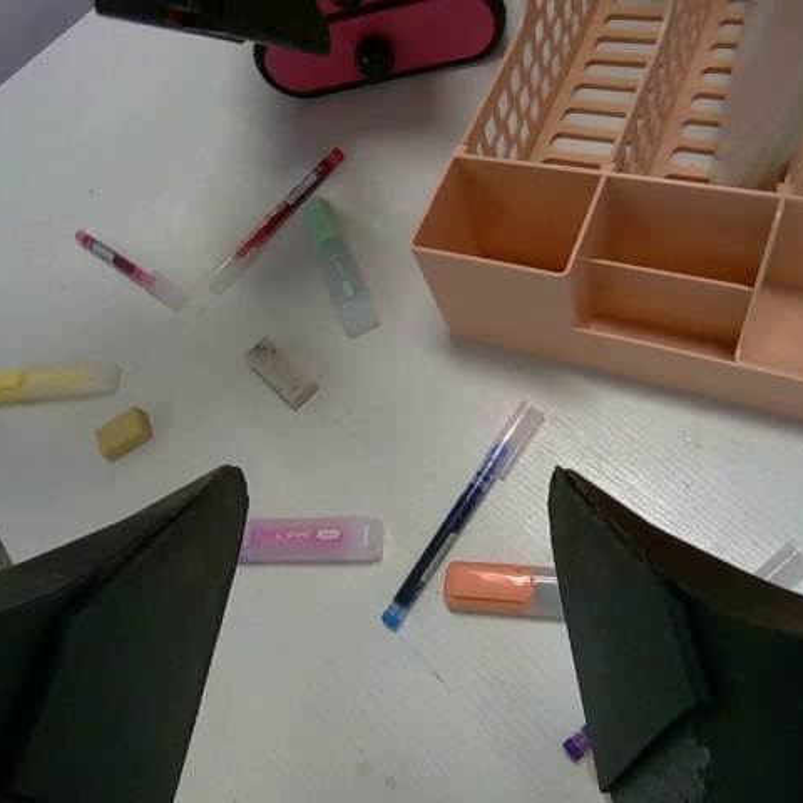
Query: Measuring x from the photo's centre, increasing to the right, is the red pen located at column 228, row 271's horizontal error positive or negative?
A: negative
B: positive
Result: A
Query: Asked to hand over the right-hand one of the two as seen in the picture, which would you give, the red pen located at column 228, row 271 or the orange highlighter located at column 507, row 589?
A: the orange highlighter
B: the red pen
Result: A
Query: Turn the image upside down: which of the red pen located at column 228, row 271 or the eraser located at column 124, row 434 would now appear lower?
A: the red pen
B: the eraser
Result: A
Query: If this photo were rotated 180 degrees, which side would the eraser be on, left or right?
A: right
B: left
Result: A
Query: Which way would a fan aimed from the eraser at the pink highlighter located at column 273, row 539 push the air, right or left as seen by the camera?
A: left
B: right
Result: B
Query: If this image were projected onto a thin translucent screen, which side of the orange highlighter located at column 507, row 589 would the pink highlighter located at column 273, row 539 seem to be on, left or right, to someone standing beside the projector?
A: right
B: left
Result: B
